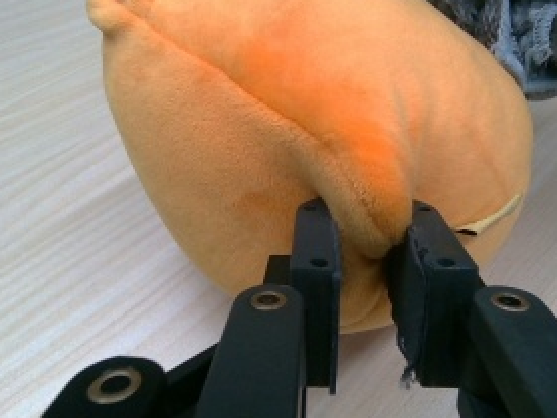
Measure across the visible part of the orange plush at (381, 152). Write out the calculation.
Physical span ≈ 12.5 cm
Opposite edges: (127, 152), (529, 152)
Apparent span = 529 - 127 = 402 px
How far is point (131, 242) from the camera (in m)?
0.19
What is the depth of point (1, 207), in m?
0.20
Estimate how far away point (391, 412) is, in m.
0.15
